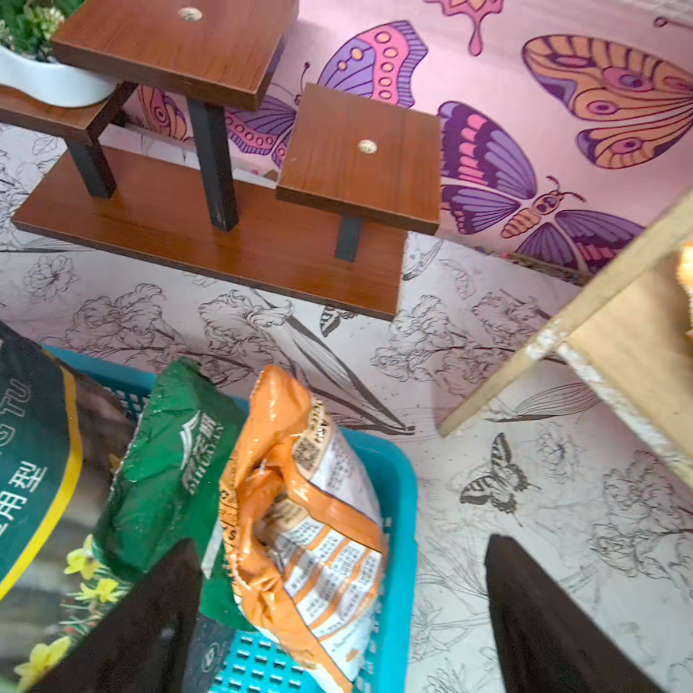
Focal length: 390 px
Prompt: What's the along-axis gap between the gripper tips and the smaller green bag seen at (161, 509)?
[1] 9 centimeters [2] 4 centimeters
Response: 1

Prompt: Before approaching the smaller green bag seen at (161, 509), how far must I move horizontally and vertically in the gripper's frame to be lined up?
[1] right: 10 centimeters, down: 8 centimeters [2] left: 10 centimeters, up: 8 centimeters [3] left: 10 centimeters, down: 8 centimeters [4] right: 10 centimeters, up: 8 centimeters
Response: 3

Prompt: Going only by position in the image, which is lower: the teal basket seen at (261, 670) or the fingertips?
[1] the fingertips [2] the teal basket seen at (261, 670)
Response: 2

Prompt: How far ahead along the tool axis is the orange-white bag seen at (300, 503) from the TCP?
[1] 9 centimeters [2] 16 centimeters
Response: 1

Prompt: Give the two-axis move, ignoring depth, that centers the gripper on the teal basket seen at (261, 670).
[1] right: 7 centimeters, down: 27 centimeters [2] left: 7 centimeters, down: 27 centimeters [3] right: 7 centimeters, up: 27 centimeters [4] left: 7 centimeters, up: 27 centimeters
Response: 2

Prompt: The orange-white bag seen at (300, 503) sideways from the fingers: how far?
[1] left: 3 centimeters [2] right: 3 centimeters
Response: 1

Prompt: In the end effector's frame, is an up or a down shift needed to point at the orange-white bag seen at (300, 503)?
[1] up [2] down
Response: 2

